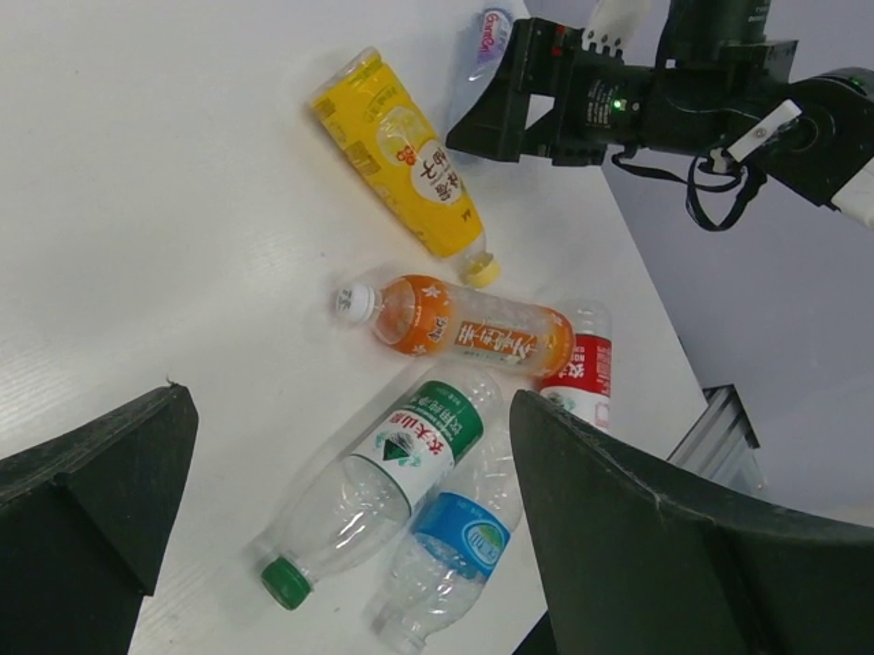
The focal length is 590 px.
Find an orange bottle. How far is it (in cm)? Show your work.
Location: (430, 317)
Opposite edges: (446, 355), (463, 289)
Size in the image = √((463 - 446)² + (355 - 289)²) = 68 px
True size ≈ 5.4 cm
Distance = focal length × true size / size in the image = 590 × 5.4 / 68 = 46.9 cm
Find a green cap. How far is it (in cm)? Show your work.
Location: (286, 583)
Opposite edges: (268, 565), (302, 600)
Size in the image = √((302 - 268)² + (600 - 565)²) = 49 px
True size ≈ 3.1 cm
Distance = focal length × true size / size in the image = 590 × 3.1 / 49 = 37.3 cm
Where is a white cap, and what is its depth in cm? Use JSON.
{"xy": [358, 294], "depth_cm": 43.2}
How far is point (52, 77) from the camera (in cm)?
38.8
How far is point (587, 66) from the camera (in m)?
0.431
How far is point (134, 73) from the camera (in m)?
0.417
